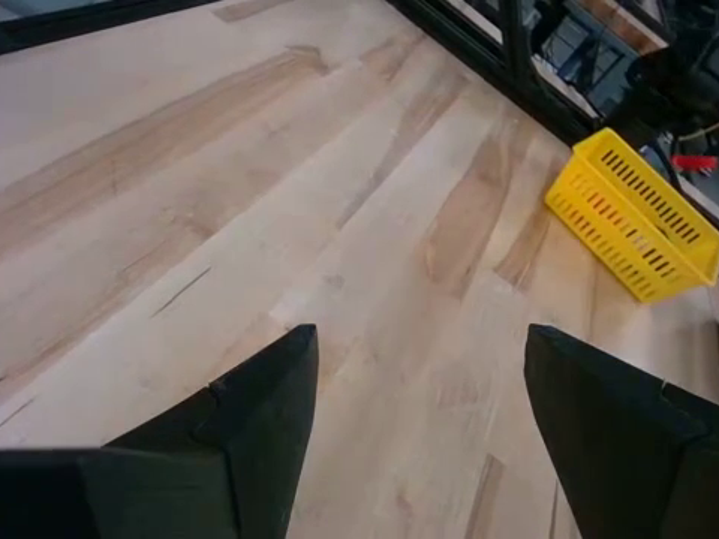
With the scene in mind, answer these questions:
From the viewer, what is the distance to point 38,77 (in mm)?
252

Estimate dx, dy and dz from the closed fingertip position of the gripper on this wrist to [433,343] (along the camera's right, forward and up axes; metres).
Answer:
(0.025, 0.160, -0.023)

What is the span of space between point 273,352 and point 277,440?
0.02m

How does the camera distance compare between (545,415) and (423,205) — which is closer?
(545,415)

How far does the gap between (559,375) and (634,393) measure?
18mm

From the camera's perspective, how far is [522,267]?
0.35 m

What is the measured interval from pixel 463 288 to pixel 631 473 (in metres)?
0.24

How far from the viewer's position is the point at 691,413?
0.207ft

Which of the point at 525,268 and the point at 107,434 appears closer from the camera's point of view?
the point at 107,434

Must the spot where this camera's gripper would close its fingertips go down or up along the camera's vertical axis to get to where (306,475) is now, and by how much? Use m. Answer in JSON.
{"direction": "down", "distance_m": 0.065}

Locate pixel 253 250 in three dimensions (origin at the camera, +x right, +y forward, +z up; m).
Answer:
(-0.053, 0.250, 0.010)

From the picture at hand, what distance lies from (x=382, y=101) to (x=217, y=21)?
135 mm

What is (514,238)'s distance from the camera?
36.8cm

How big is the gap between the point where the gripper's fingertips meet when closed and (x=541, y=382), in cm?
2.4

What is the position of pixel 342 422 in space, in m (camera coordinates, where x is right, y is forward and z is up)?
(-0.007, 0.217, -0.068)

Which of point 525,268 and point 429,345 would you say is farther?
point 525,268

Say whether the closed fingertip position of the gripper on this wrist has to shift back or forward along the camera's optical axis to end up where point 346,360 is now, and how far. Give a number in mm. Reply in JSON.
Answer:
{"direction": "forward", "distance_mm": 128}

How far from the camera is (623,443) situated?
6.9 centimetres

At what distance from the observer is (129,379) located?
0.19m

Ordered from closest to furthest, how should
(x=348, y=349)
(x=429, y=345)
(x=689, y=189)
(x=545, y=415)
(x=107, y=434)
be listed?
(x=545, y=415) → (x=107, y=434) → (x=348, y=349) → (x=429, y=345) → (x=689, y=189)

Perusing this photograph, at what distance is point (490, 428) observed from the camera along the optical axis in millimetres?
251

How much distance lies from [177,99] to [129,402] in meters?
0.18

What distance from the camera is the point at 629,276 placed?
0.40m

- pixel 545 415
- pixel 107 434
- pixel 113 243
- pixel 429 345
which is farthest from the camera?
pixel 429 345

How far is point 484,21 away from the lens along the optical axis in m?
0.57

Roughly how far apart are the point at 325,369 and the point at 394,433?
44mm

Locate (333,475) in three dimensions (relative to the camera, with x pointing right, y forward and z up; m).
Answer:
(-0.011, 0.201, -0.085)
